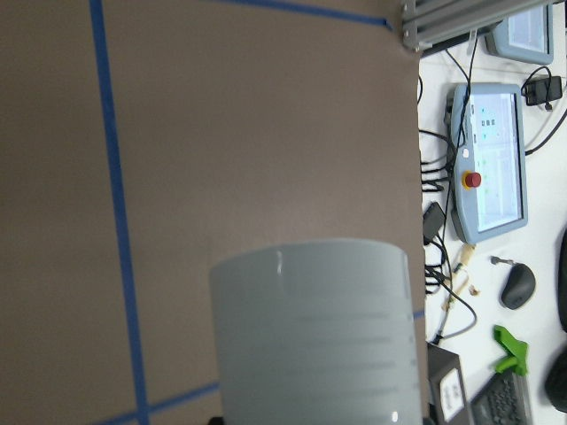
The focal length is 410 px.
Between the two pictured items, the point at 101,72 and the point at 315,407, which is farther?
the point at 101,72

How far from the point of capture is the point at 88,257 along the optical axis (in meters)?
0.348

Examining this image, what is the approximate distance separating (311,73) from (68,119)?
0.843ft

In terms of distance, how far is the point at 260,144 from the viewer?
1.420 ft

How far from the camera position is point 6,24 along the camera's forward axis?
30.9cm

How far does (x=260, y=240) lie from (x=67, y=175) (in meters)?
0.193

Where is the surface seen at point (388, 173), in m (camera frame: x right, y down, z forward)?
(0.136, -0.049, 0.538)

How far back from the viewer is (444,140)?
2.420 ft

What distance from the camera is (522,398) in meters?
0.931

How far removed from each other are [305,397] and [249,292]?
1.28 inches

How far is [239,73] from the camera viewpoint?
0.415 m

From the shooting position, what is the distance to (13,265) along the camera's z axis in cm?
31.9

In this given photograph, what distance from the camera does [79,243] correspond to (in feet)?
1.127

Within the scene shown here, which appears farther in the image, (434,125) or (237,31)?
(434,125)

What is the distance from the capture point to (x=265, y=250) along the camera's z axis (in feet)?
0.397

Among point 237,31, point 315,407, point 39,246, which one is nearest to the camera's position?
point 315,407

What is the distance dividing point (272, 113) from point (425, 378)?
0.442 meters

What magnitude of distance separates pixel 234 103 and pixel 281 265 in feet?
1.066

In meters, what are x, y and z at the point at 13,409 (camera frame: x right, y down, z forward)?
(-0.215, 0.158, 0.323)

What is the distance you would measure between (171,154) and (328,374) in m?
0.310

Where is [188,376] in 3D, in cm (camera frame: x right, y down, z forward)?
(-9.4, 16.3, 40.2)

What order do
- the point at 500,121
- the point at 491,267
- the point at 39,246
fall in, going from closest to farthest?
the point at 39,246, the point at 500,121, the point at 491,267

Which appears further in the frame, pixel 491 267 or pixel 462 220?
pixel 491 267
